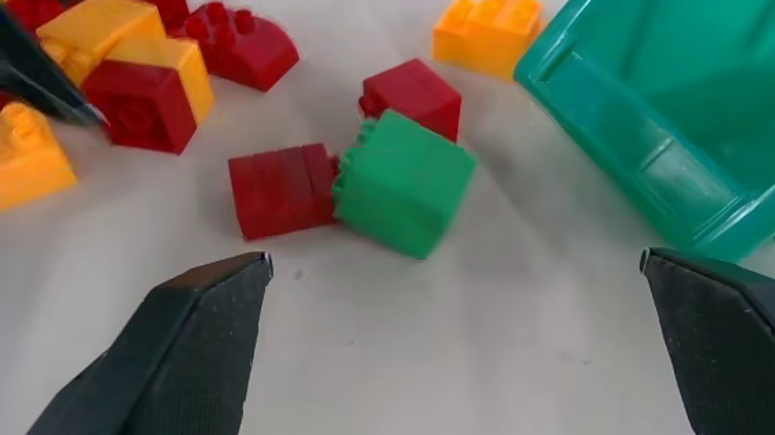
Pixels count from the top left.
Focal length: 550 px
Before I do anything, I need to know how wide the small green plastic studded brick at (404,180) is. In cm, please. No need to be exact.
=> 4
